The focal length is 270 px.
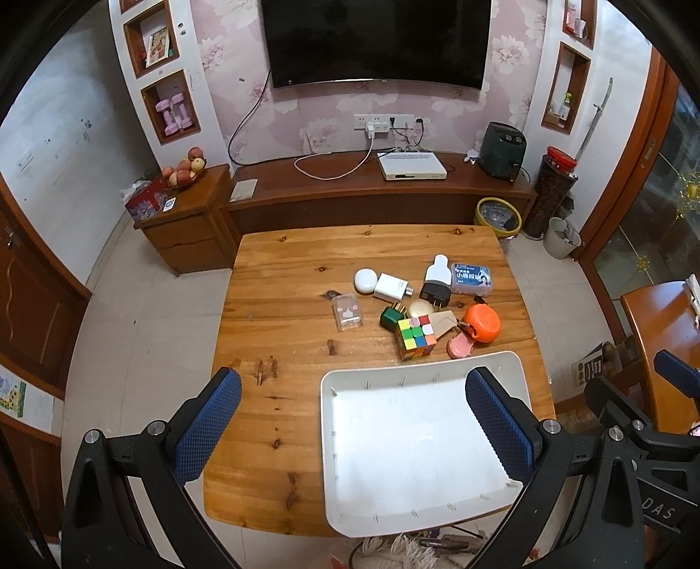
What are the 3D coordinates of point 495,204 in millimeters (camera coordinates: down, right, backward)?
(-470, 767, -1225)

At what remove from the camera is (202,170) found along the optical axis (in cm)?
120.9

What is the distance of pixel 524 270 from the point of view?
1349 mm

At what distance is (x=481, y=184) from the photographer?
1218mm

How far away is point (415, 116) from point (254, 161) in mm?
959

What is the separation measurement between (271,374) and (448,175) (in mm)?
1283

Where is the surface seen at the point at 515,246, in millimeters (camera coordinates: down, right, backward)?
(-293, 1033, -1449)

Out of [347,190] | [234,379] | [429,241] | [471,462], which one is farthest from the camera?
[347,190]

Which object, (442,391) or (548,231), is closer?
(442,391)

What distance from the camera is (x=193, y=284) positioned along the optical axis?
1.363 metres

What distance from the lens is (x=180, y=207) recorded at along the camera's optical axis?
1.038 m

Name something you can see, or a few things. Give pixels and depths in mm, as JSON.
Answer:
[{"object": "colour cube", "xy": [414, 338], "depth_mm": 419}, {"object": "green cube", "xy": [390, 316], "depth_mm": 461}, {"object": "wooden table", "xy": [285, 280], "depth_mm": 553}, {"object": "orange round case", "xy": [482, 323], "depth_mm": 433}, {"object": "blue-labelled box", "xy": [471, 278], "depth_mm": 505}, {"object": "TV cabinet", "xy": [376, 193], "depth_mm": 1203}]

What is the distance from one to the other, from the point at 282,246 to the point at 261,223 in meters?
0.829

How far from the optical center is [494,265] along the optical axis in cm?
56.4

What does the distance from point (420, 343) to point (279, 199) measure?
40.89 inches

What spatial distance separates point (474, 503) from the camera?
28.3 centimetres

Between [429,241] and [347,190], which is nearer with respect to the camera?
[429,241]

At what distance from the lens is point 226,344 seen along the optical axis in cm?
47.5
